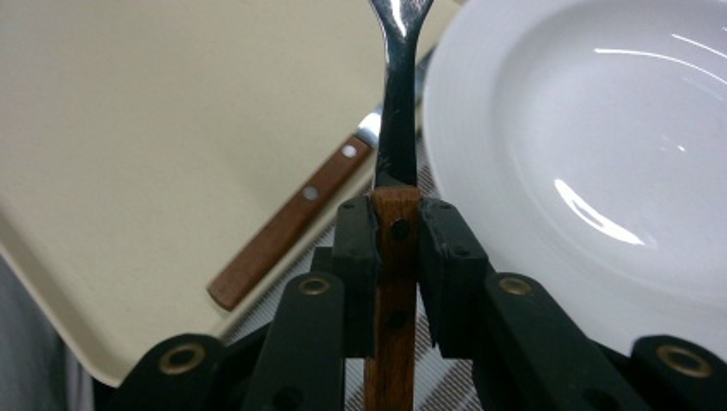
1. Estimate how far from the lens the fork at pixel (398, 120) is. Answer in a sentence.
The camera is 0.10 m from the fork at pixel (398, 120).
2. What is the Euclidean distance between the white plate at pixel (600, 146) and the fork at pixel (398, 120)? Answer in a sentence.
That's roughly 0.13 m.
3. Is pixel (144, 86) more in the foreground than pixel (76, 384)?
no
